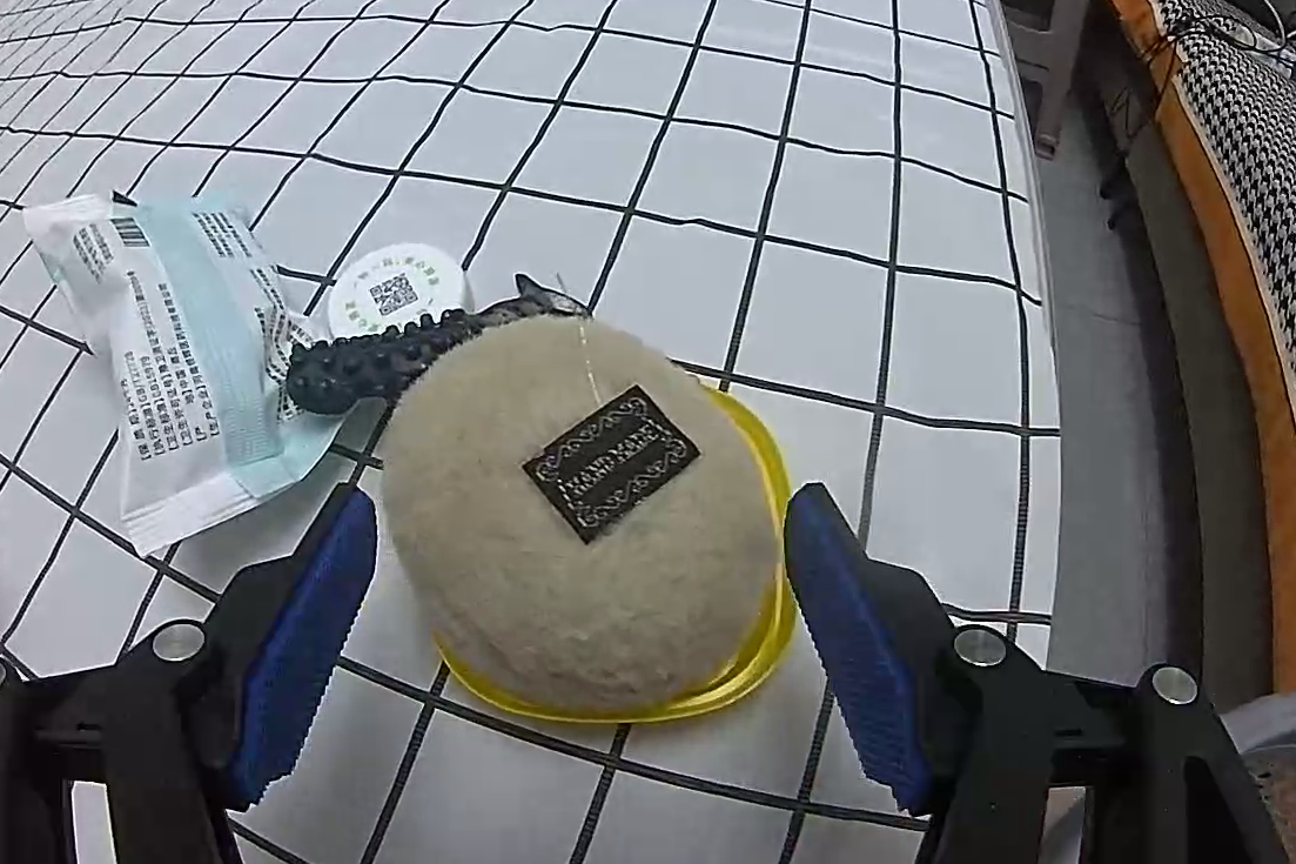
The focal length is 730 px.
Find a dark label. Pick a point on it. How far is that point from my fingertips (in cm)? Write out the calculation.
Where the fingertips would meet: pixel (586, 531), depth ~ 12.9 cm
Dark label: pixel (610, 456), depth ~ 11.2 cm
Ahead = object depth - fingertip depth = 11.2 - 12.9 = -1.7 cm
Right of the fingertips ~ 0.4 cm
Down from the fingertips ~ -1.7 cm
Total distance = sqrt(ahead**2 + right**2 + down**2) = sqrt((-1.7)**2 + 0.4**2 + (-1.7)**2) = 2.4 cm
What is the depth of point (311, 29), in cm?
29.9
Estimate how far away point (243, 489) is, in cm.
14.5
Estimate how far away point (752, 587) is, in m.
0.113
